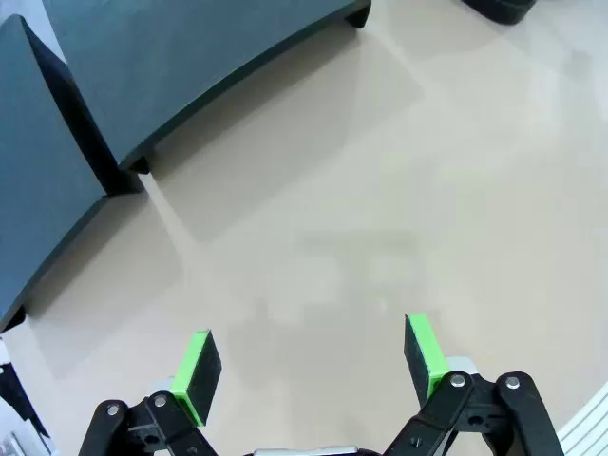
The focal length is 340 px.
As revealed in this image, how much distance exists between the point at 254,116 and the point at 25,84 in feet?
0.691

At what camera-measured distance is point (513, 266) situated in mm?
226

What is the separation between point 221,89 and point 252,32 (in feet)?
0.142

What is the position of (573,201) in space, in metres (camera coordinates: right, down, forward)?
(0.218, -0.026, 0.221)

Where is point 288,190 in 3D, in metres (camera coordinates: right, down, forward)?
(-0.013, -0.032, 0.259)

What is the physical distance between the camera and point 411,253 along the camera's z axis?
240 mm

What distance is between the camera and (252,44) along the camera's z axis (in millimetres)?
198

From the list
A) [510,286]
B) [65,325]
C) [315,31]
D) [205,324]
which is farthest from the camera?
[65,325]

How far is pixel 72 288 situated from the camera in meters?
0.284

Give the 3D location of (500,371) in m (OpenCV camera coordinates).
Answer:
(0.147, 0.105, 0.219)

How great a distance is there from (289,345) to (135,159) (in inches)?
6.87

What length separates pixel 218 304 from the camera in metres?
0.258

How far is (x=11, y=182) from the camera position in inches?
8.44

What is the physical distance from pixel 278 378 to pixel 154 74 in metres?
0.238

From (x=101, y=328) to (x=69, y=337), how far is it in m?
0.051

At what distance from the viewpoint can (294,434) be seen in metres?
0.238

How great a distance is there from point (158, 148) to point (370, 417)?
283 millimetres

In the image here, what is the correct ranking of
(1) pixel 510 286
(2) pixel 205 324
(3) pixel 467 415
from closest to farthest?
(3) pixel 467 415 → (1) pixel 510 286 → (2) pixel 205 324

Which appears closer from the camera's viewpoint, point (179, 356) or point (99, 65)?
point (99, 65)

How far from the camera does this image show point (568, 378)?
20.6 cm

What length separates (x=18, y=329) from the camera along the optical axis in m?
0.294

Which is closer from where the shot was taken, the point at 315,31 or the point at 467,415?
the point at 467,415

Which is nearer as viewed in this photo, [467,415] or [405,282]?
[467,415]
